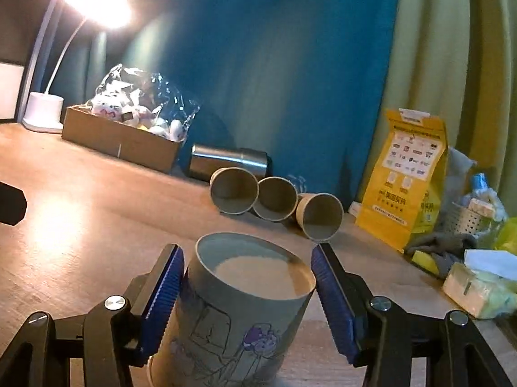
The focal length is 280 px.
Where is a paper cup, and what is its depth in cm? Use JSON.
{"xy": [234, 187], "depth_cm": 44.5}
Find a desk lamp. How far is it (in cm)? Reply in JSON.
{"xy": [96, 1], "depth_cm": 43.0}
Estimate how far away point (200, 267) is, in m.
0.098
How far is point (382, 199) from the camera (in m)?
0.522
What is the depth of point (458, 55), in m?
0.553
